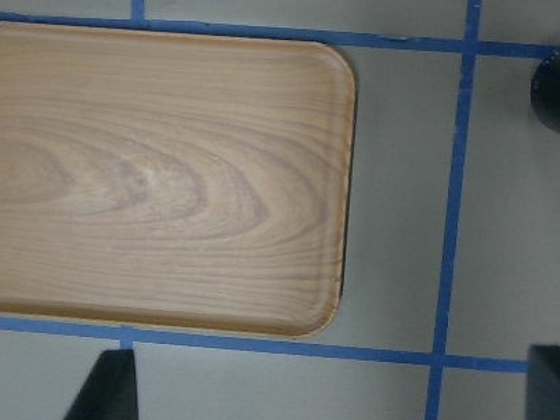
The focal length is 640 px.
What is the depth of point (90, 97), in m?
0.476
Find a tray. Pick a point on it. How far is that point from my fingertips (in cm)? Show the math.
Where the fingertips would meet: at (327, 362), depth: about 16.0 cm
Tray: at (143, 178), depth: about 48.2 cm
Forward = object depth - fingertip depth = 48.2 - 16.0 = 32.2 cm
Right of the fingertips: about -11.5 cm
Down from the fingertips: about -2.1 cm
Straight-line distance = sqrt(forward^2 + right^2 + down^2) = sqrt(32.2^2 + (-11.5)^2 + (-2.1)^2) = 34.3 cm
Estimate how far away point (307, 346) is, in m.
0.496
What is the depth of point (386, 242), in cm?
48.4
